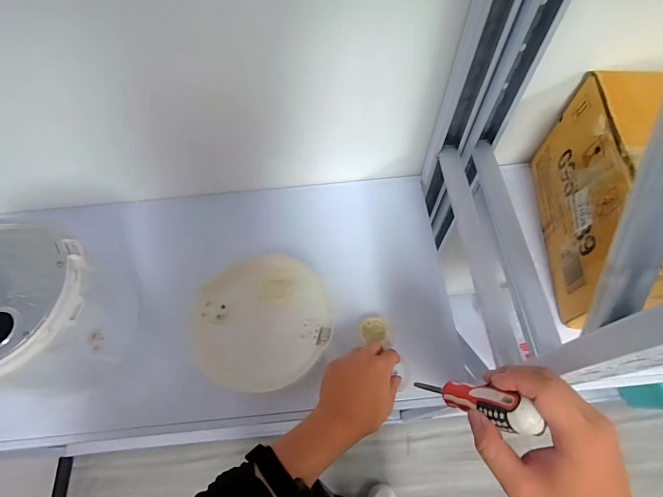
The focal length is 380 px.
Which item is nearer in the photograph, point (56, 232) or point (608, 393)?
point (56, 232)

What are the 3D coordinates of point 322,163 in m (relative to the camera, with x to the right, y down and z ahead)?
(-0.019, -0.176, 0.791)

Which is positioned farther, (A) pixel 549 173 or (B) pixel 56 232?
(A) pixel 549 173

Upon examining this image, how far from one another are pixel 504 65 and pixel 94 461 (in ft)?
6.372

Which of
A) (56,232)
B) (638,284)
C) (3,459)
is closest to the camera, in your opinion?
(638,284)

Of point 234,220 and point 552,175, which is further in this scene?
point 234,220

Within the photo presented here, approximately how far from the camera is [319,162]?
792mm

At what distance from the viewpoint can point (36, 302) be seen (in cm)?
45.9

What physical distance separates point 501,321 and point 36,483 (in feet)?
5.404

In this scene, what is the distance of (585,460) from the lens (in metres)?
0.259

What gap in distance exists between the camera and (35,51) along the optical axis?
1082mm

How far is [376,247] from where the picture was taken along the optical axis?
2.275 ft

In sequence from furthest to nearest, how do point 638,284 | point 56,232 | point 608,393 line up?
point 608,393
point 56,232
point 638,284

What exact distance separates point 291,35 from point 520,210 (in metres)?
0.530

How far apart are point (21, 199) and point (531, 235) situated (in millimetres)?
1404

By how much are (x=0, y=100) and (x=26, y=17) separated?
23.1 centimetres

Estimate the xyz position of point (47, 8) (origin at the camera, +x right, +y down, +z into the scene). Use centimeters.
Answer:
(-75.8, -64.0, 101.9)

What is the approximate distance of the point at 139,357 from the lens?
0.606 m

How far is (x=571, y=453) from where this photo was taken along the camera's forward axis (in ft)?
0.857

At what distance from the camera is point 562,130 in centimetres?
62.3

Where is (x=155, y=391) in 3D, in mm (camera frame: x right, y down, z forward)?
(-283, 230, 614)

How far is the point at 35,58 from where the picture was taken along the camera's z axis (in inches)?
43.02

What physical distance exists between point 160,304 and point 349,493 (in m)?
1.057
